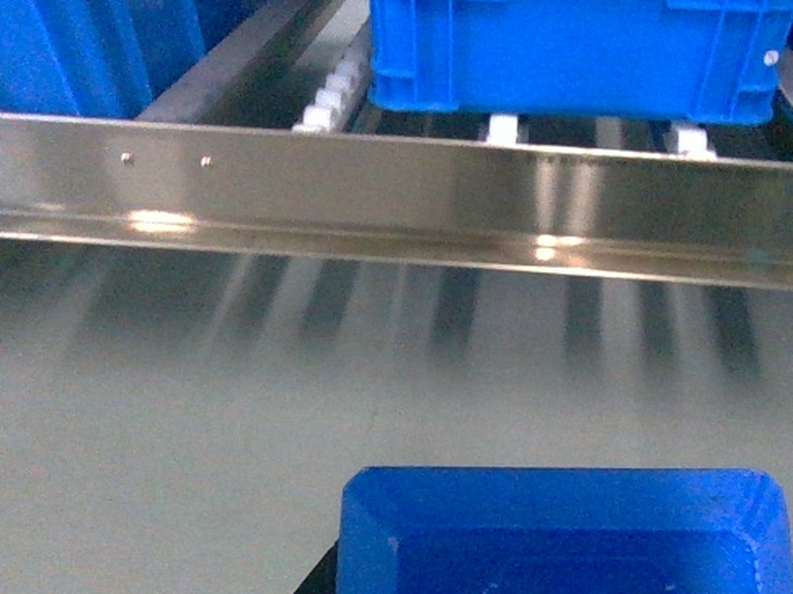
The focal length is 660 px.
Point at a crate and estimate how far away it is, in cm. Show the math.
Pixel: (622, 44)
Opposite edges: (376, 48), (784, 48)
Size in pixels = 784 - 376 = 408 px
Real size ≈ 31.4 cm
Distance from the camera = focal length × real size / size in pixels = 660 × 31.4 / 408 = 50.8 cm
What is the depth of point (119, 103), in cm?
48.3
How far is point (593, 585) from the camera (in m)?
0.063
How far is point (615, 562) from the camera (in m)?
0.063
